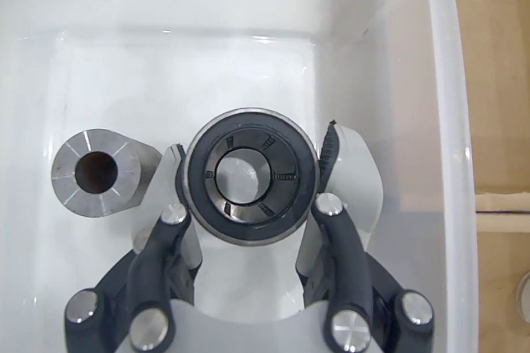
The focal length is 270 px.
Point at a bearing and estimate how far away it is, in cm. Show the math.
Pixel: (251, 219)
Edges: (250, 108), (250, 245)
Size in the image = 245 - 108 = 137 px
True size: about 4.9 cm
Distance = focal length * true size / size in the image = 270 * 4.9 / 137 = 9.7 cm
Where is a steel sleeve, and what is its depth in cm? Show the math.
Pixel: (95, 179)
Edges: (83, 216), (118, 133)
Size in the image = sqrt((118 - 83)^2 + (216 - 133)^2) = 90 px
True size: about 3.7 cm
Distance = focal length * true size / size in the image = 270 * 3.7 / 90 = 11.1 cm
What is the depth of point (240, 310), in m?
0.159
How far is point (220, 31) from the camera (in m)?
0.173
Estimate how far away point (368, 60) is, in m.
0.124
